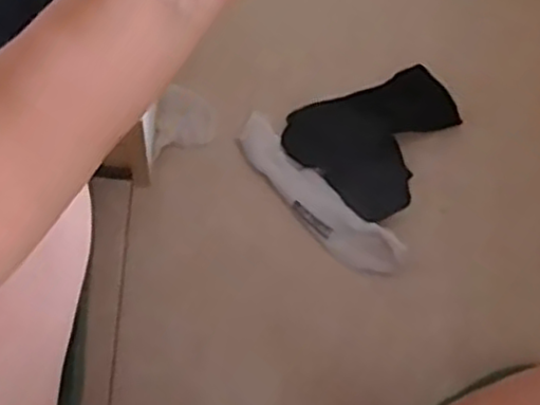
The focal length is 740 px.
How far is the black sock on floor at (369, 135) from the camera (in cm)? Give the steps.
Opposite edges: (426, 69), (327, 185)
Real size ≈ 16.7 cm
Size in the image = √((426 - 327)² + (185 - 69)²) = 153 px
Depth = focal length × real size / size in the image = 740 × 16.7 / 153 = 80.8 cm
